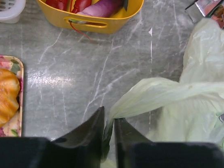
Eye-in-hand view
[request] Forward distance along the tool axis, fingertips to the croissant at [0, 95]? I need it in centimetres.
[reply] 9.9 cm.
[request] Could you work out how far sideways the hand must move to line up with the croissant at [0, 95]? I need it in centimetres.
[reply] Left by 21.1 cm.
